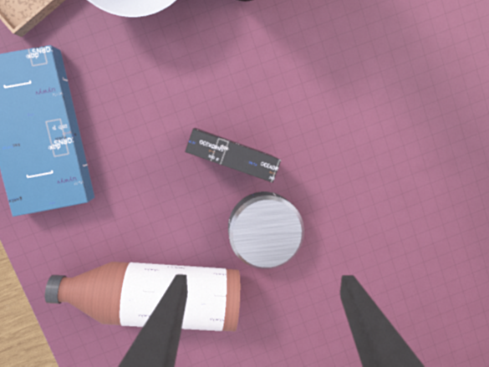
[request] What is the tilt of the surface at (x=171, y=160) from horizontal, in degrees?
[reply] 0
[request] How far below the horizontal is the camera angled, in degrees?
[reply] 80
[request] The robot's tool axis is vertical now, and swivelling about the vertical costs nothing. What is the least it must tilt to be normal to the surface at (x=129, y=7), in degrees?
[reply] 58
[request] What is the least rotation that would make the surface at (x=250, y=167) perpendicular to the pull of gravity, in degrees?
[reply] 0
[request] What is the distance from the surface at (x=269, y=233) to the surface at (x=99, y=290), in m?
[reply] 0.19
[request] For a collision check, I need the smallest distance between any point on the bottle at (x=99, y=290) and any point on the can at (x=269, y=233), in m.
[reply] 0.01
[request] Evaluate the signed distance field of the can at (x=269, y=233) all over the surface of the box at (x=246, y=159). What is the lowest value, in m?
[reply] 0.02
